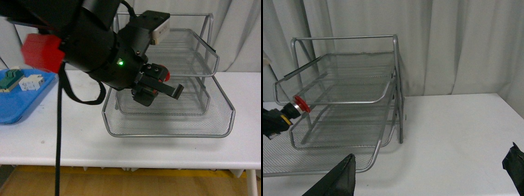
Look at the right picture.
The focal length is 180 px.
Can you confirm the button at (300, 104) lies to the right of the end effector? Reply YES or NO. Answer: NO
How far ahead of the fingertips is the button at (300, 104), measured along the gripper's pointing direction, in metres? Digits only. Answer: 0.229
